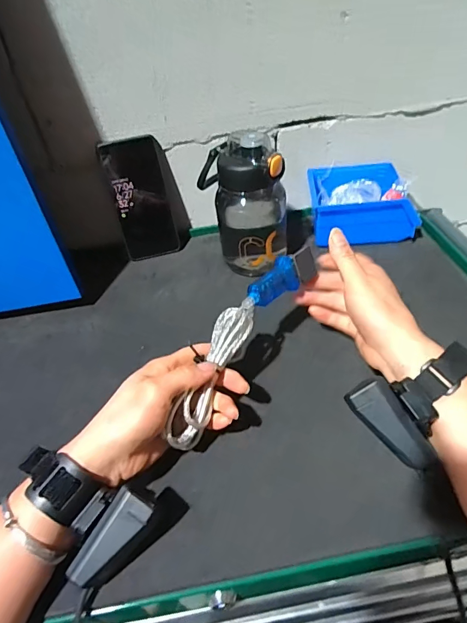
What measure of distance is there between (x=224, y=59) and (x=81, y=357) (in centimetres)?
38.7

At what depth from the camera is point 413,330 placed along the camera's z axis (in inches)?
13.10

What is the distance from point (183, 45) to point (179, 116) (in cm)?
7.8

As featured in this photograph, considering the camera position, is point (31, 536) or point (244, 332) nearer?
point (31, 536)

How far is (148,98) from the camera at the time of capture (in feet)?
1.650

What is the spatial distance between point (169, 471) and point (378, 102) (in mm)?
525

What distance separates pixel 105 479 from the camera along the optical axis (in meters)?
0.308

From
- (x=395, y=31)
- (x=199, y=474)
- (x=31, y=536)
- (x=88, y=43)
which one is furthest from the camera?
(x=395, y=31)

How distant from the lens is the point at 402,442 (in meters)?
0.301

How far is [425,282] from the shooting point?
1.660 feet

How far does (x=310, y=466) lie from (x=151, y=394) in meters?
0.158

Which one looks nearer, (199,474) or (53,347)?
(199,474)

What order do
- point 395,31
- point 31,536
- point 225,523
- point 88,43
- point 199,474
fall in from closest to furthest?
1. point 31,536
2. point 225,523
3. point 199,474
4. point 88,43
5. point 395,31

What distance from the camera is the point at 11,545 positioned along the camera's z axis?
27.9 centimetres

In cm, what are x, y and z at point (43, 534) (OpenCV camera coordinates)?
(-13.1, 15.4, 28.6)

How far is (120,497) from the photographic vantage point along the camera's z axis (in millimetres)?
298

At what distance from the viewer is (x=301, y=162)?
0.590m

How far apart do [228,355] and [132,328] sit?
0.182 m

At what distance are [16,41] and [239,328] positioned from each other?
40.4cm

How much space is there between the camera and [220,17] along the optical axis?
18.27 inches

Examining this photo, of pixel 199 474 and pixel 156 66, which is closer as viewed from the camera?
pixel 199 474

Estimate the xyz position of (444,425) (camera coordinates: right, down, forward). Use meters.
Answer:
(0.154, 0.083, 0.304)

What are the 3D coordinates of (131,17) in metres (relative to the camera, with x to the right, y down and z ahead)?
(-0.110, -0.317, 0.448)
